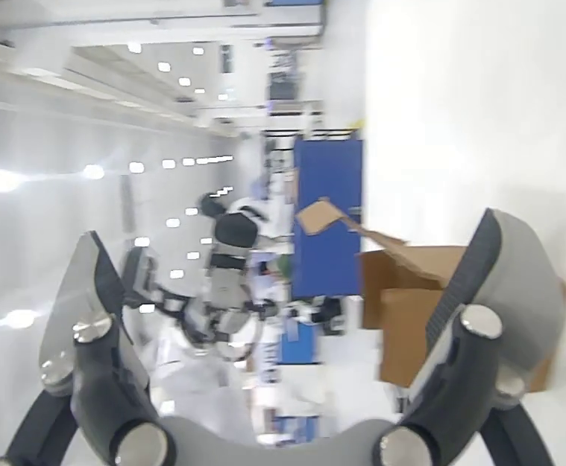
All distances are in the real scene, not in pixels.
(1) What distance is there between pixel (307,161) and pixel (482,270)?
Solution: 130.4 centimetres.
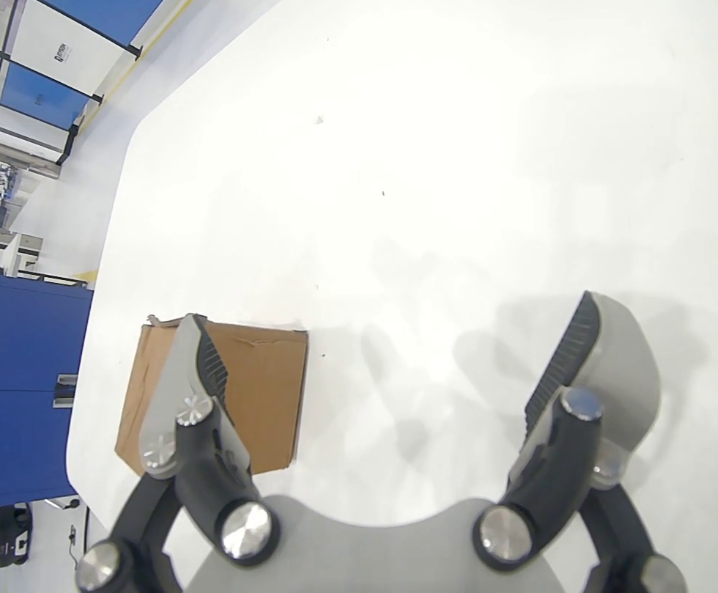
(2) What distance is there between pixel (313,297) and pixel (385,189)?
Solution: 8.7 centimetres.
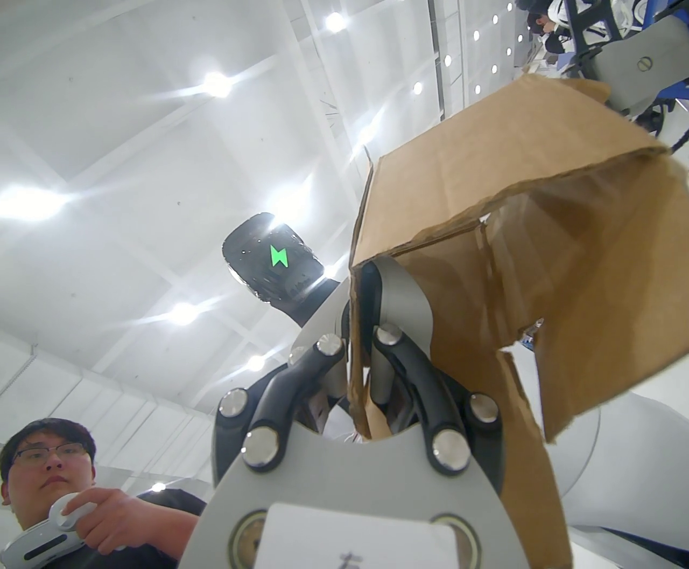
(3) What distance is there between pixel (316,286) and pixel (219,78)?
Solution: 346.7 centimetres.
